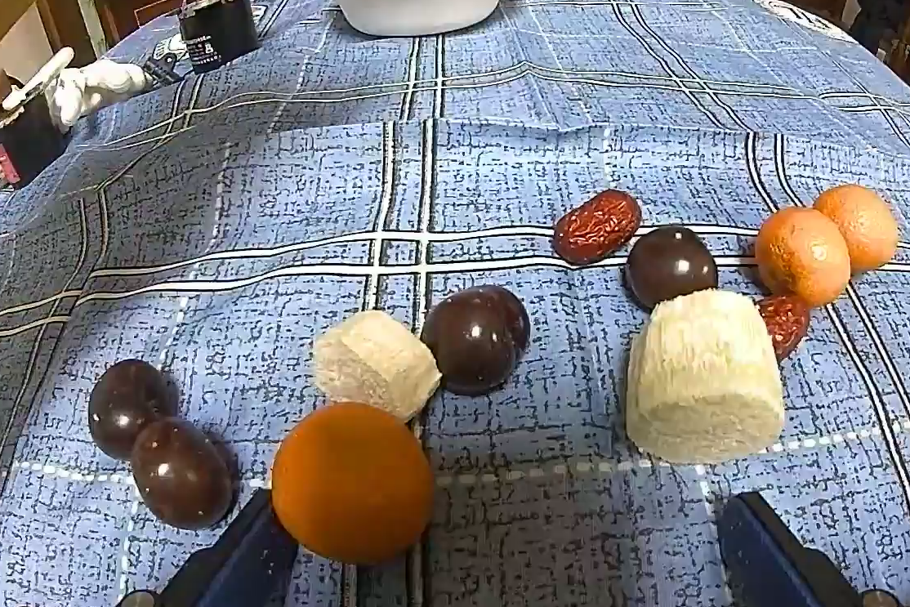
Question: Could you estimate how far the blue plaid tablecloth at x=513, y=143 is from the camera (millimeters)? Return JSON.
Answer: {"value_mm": 187}

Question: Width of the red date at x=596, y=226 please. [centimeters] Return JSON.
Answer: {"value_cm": 1.9}

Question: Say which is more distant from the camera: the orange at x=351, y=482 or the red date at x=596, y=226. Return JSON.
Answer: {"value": "red date"}

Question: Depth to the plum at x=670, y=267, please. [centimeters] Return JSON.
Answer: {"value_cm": 13.3}

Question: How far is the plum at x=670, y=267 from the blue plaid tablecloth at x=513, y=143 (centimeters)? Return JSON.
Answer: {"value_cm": 9.1}

